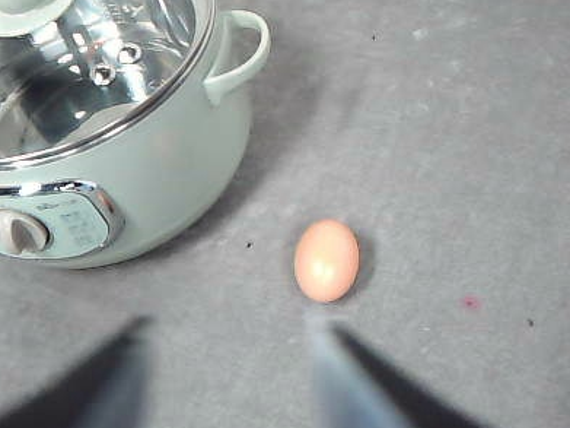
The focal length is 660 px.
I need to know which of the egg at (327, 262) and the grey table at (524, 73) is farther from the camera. Farther: the grey table
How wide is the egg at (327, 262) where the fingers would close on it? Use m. Maybe 0.044 meters.
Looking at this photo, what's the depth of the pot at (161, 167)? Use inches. It's roughly 16.7 inches from the lens.
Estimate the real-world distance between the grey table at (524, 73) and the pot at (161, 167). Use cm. Around 30.4 centimeters, point to point.
